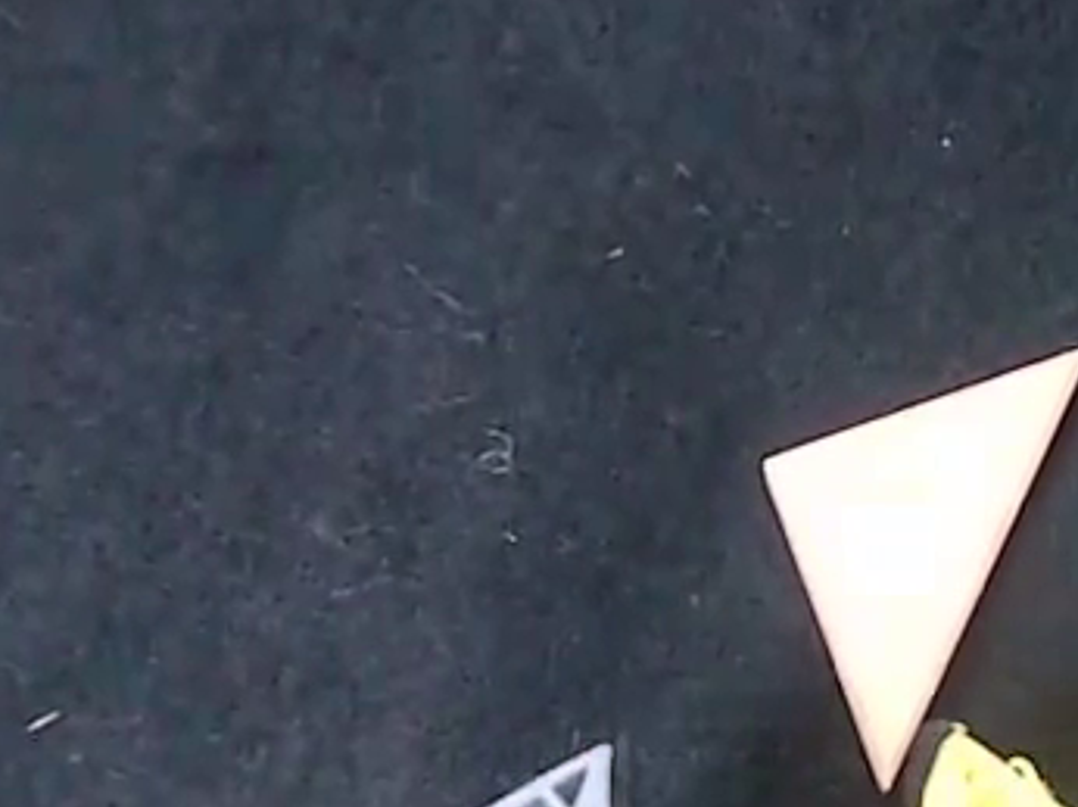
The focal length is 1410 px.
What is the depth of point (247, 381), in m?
0.15
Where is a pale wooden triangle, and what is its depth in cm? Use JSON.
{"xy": [898, 509], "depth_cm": 15.0}
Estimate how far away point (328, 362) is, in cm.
15.2
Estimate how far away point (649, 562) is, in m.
0.15
